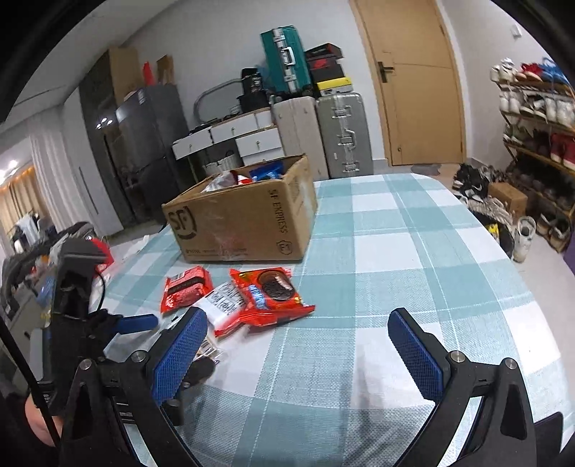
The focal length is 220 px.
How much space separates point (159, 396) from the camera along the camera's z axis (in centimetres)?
5.2

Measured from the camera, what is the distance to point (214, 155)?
6.682 ft

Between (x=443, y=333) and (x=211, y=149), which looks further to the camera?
(x=211, y=149)

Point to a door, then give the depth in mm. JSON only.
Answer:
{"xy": [417, 83], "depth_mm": 1696}

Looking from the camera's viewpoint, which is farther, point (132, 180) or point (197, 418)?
point (132, 180)

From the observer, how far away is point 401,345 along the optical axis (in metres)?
0.091

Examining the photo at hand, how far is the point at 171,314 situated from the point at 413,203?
453mm

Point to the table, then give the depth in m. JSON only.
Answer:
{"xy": [359, 251], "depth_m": 0.299}

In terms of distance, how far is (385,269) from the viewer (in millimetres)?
259

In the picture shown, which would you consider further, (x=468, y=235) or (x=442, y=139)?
(x=442, y=139)

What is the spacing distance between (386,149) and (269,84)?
1.437 meters

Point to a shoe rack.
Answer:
(532, 144)

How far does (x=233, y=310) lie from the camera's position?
0.223 meters

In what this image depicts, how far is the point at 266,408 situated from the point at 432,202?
427 millimetres

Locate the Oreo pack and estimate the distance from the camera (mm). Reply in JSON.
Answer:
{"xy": [270, 295], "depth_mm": 212}

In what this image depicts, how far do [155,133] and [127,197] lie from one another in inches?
47.97

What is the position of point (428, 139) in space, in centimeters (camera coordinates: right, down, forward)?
(157.8, -130.0, 207.7)

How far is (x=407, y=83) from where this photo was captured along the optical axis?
172.3 centimetres

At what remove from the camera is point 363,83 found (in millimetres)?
1762

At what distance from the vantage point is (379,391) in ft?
0.466

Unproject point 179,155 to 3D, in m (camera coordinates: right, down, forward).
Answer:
(-1.228, -0.962, 1.918)
